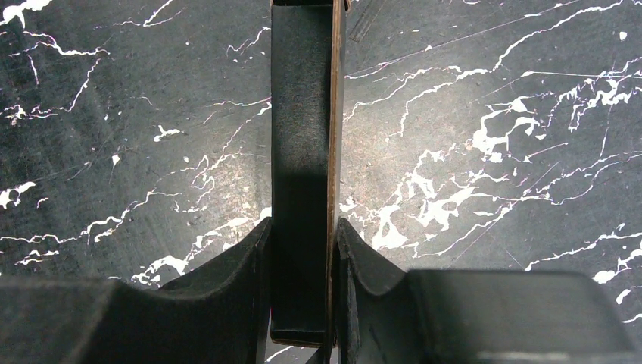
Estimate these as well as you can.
In this image, the depth of the surface at x=381, y=33 is roughly 19.3 cm.
Of the two, the surface at x=494, y=185 and the surface at x=301, y=271, the farther is the surface at x=494, y=185.
In camera coordinates, the surface at x=253, y=31 has a depth of 19.1 cm.
